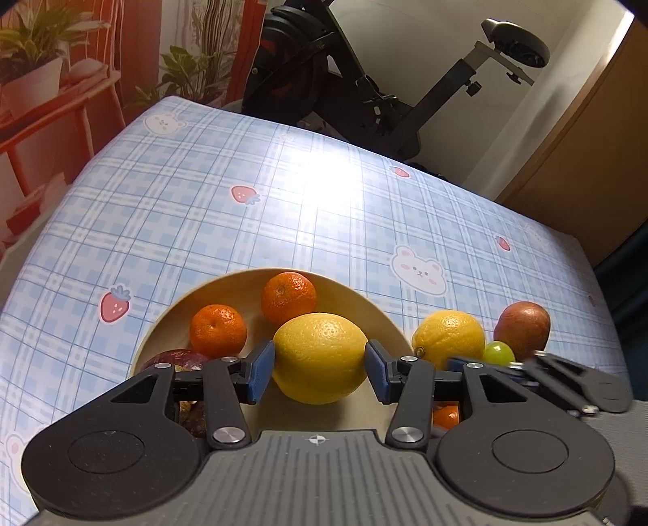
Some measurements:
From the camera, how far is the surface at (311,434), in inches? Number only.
2.4

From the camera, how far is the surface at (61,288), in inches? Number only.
6.9

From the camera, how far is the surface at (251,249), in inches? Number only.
9.8

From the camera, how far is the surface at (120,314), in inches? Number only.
7.2

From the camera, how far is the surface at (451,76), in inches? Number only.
26.6

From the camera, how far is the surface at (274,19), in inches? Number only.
29.3

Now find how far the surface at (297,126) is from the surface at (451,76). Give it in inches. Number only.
24.3

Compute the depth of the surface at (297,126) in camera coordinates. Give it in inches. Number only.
42.6

